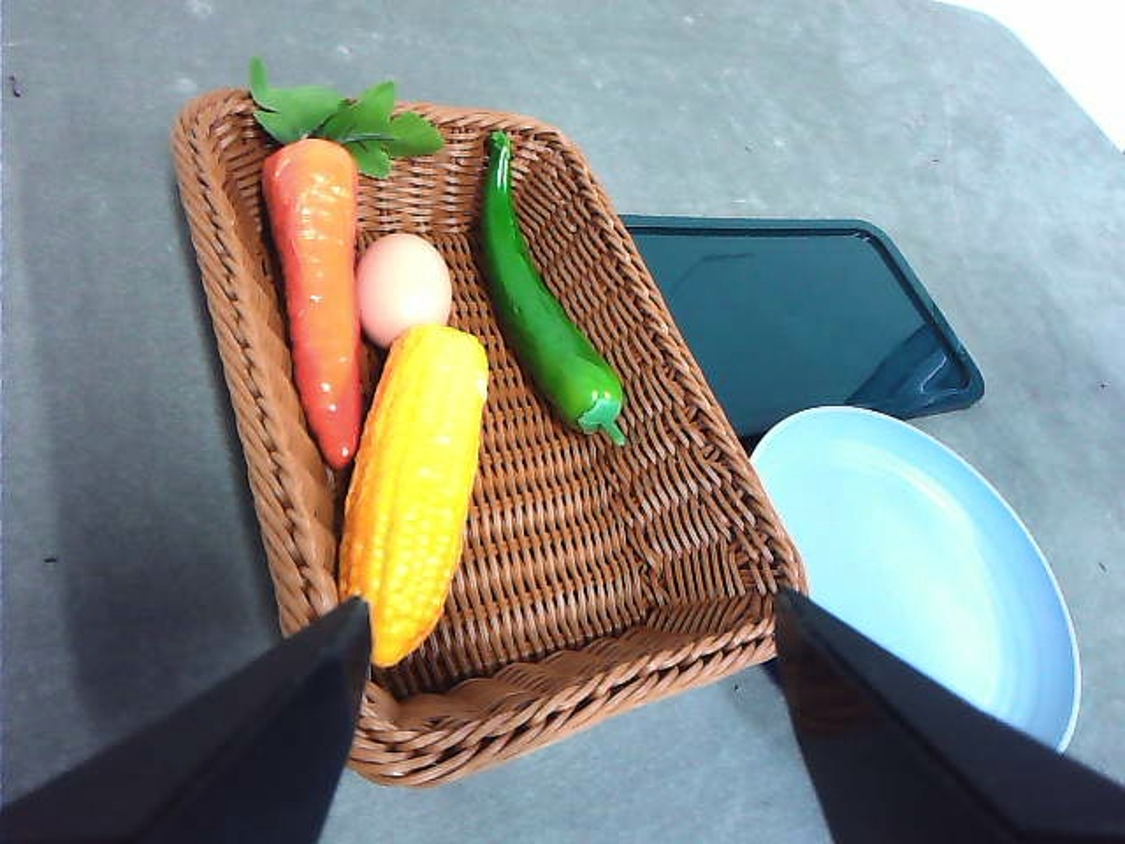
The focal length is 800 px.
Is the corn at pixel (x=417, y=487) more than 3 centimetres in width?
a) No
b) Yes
b)
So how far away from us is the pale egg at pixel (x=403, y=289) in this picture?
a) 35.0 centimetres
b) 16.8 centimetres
a)
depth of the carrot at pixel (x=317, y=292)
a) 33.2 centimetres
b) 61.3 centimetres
a)
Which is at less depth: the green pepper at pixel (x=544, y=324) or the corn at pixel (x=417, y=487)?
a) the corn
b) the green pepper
a)
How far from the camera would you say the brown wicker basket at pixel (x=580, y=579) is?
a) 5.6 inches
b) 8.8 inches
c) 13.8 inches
c)
